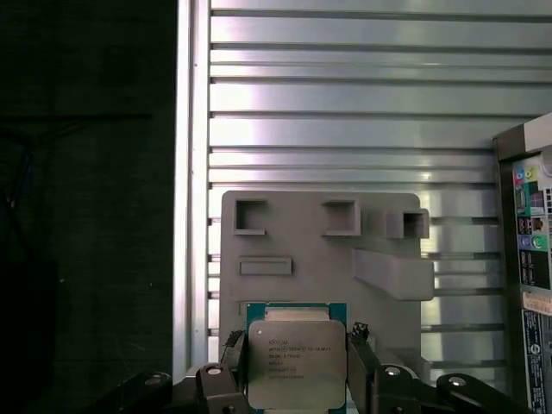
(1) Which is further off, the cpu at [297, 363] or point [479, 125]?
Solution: point [479, 125]
